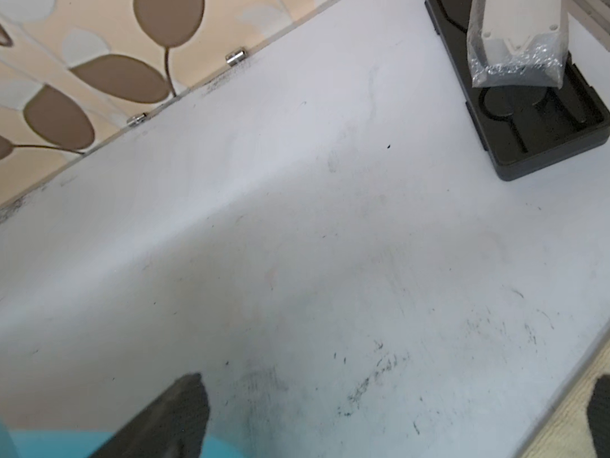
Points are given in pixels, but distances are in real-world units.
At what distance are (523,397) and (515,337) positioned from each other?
1.35 inches

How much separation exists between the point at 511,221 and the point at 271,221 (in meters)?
0.22

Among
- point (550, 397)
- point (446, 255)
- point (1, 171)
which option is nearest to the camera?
point (550, 397)

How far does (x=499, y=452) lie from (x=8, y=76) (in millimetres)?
610

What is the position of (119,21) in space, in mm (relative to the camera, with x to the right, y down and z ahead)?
(-211, -229, 484)

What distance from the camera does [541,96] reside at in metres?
0.26

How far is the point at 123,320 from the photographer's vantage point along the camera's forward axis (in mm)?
439

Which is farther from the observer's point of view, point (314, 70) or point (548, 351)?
point (314, 70)

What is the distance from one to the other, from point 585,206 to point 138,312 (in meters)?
0.42

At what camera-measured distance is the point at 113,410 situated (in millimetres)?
402

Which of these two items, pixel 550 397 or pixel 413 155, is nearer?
pixel 550 397

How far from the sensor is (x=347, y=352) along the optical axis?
0.30m

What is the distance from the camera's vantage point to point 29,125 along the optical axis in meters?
0.56

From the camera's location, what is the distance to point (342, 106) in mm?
395

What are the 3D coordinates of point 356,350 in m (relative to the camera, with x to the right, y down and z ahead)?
(0.042, 0.086, 0.301)

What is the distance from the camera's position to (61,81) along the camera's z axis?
1.729 ft

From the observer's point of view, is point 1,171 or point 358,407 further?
point 1,171

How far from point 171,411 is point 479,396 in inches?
8.65

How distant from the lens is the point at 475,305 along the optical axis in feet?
0.86

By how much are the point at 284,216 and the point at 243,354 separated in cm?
11.8

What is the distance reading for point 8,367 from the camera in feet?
1.63

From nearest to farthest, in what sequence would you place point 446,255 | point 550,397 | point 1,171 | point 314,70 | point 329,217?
point 550,397
point 446,255
point 329,217
point 314,70
point 1,171

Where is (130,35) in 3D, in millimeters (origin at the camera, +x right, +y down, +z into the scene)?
(-204, -220, 498)
